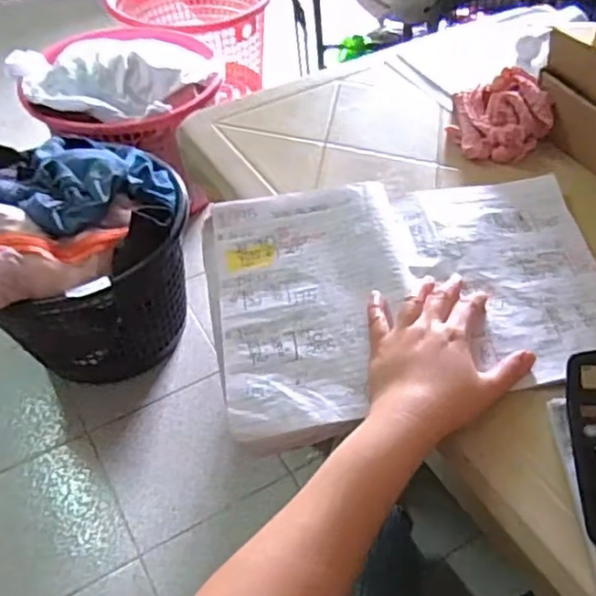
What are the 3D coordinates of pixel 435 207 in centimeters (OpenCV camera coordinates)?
(14.2, -9.1, 61.1)

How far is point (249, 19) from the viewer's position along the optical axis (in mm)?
1796

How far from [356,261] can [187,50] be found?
3.914ft

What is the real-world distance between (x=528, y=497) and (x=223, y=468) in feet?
2.899

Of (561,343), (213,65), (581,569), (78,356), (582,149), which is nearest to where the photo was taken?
(581,569)

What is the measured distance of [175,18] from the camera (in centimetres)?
203.5

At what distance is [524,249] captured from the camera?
0.569m

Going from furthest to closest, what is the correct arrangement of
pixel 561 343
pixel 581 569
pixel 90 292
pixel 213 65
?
pixel 213 65, pixel 90 292, pixel 561 343, pixel 581 569

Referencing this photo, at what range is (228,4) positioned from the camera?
2.036m

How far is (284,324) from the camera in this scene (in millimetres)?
544

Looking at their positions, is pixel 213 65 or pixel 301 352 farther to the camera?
pixel 213 65

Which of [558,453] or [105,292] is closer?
[558,453]

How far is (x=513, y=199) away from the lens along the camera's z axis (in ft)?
2.008

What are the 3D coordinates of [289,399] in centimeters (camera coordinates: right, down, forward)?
(-0.4, 8.3, 50.1)

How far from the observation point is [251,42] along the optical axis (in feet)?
5.950

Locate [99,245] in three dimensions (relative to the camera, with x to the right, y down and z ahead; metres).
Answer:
(-0.330, -0.086, 1.141)

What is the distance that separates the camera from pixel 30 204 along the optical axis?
45.26 inches

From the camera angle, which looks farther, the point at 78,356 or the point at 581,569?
the point at 78,356

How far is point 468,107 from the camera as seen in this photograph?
2.308 ft

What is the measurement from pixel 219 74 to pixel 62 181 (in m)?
0.555

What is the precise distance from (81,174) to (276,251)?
28.02 inches

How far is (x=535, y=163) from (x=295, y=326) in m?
0.344

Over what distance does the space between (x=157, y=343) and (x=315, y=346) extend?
864mm
